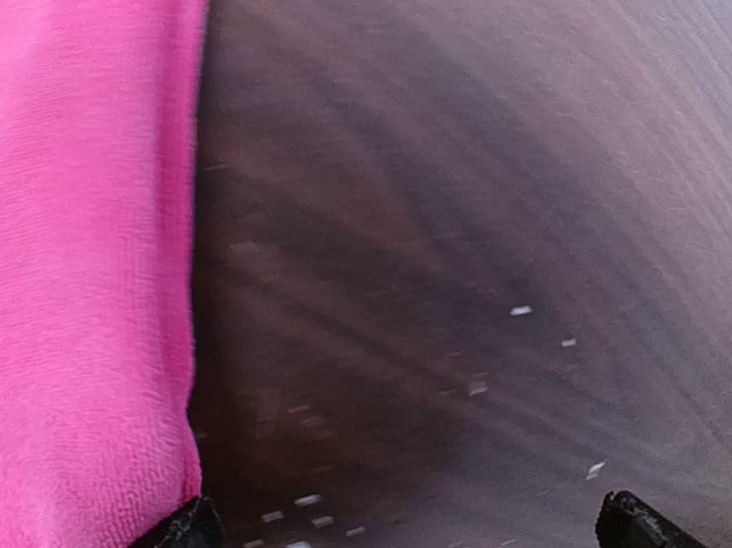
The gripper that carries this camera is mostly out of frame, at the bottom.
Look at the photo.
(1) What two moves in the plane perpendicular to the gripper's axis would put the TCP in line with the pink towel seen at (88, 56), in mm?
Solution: 73 mm to the left / 105 mm up
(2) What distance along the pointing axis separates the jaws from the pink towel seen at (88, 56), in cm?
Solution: 2.6 cm
